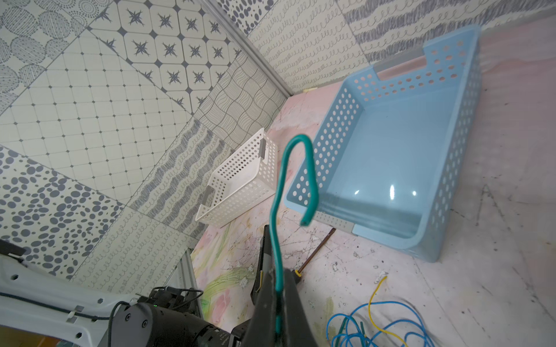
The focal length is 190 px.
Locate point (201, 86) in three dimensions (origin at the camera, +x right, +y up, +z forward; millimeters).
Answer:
(-266, 281, 704)

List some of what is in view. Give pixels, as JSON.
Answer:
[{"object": "green cable", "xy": [298, 137]}]

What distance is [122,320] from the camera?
21.6cm

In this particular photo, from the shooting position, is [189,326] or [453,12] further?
[453,12]

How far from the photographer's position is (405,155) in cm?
31.2

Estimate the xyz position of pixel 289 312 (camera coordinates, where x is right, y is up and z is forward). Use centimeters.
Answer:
(0.5, -4.6, 6.7)

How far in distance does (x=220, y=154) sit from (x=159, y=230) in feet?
1.101

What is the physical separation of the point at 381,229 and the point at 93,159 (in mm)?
762

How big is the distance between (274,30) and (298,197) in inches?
21.47

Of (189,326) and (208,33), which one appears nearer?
(189,326)

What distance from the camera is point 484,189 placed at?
0.224 m

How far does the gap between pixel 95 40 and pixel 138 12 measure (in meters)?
0.147

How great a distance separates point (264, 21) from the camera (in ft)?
2.043

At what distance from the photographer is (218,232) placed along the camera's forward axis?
0.642 meters

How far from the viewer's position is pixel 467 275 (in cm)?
19.9

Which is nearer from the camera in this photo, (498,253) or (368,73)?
(498,253)

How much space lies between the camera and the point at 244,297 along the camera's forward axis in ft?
1.324

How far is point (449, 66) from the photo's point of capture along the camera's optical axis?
0.965 feet
